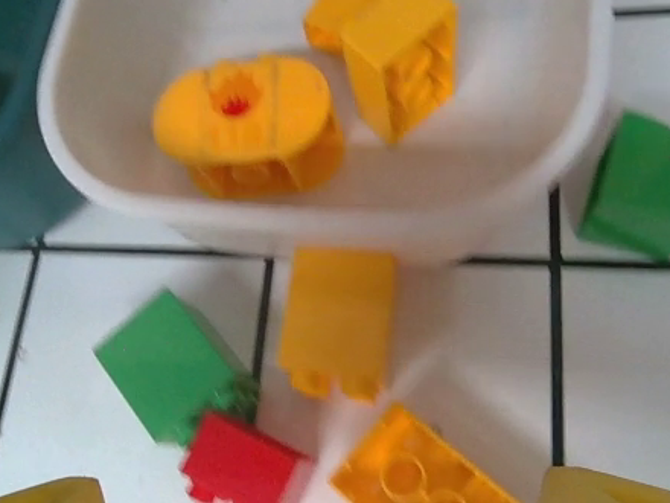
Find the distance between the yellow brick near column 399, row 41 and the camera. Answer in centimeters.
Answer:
18.3 cm
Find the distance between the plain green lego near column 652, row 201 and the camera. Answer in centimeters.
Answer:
17.2 cm
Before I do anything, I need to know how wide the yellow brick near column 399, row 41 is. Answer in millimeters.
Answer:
43 mm
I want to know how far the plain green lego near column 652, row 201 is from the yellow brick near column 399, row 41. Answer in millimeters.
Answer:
88 mm
